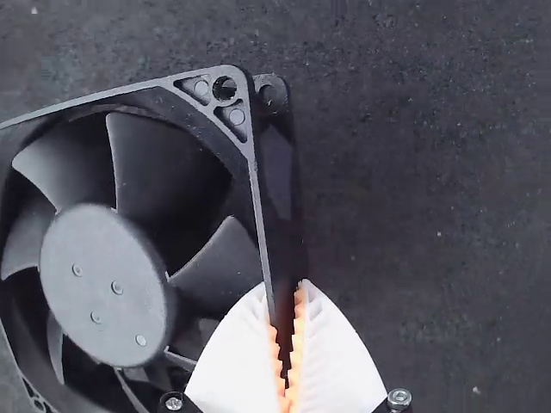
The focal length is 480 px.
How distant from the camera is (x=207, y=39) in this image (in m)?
0.16

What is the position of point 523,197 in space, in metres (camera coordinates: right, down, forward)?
(0.095, -0.008, 0.165)

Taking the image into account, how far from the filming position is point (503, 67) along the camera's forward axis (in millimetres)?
154

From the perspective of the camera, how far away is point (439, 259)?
174mm

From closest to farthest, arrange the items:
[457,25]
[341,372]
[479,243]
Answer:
[341,372]
[457,25]
[479,243]

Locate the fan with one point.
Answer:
(129, 257)

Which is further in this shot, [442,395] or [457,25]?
[442,395]

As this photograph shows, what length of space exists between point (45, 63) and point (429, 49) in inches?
5.98

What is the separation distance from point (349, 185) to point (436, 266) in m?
0.05

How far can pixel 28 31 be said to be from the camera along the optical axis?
0.525 ft

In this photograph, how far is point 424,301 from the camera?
0.18 meters

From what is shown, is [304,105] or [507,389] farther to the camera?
[507,389]

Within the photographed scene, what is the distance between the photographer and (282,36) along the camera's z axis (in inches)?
6.17

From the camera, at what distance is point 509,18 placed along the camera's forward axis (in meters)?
0.15

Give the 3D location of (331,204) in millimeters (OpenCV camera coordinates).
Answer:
(18, -5, 171)

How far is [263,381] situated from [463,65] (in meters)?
0.13

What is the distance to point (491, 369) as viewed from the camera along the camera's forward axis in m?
0.18
